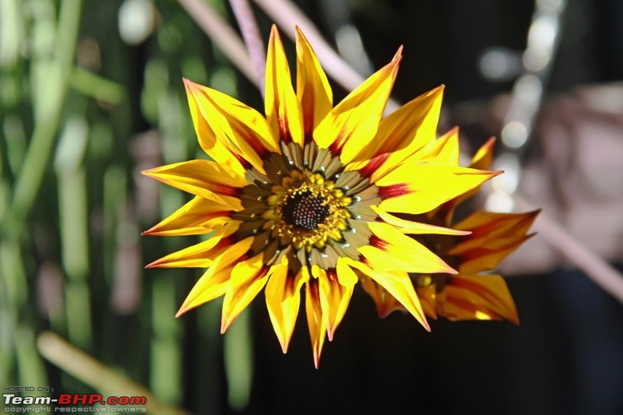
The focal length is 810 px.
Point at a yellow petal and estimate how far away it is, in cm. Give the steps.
Location: (426, 186)
Edges: (379, 195), (499, 172)
Span in pixels = √((499 - 379)² + (195 - 172)²) = 122 px
Real span ≈ 2.5 cm
Depth = focal length × real span / span in pixels = 810 × 2.5 / 122 = 16.6 cm
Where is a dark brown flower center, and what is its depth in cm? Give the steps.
Location: (305, 210)
Edges: (283, 212), (329, 209)
Span in pixels = √((329 - 283)² + (212 - 209)²) = 46 px
Real span ≈ 1.1 cm
Depth = focal length × real span / span in pixels = 810 × 1.1 / 46 = 19.4 cm
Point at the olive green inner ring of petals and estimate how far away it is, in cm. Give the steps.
Location: (313, 185)
Edges: (241, 199), (375, 215)
Span in pixels = √((375 - 241)² + (215 - 199)²) = 135 px
Real span ≈ 3.1 cm
Depth = focal length × real span / span in pixels = 810 × 3.1 / 135 = 18.6 cm
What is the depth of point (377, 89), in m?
0.159
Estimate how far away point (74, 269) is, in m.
0.245
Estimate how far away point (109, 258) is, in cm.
26.4
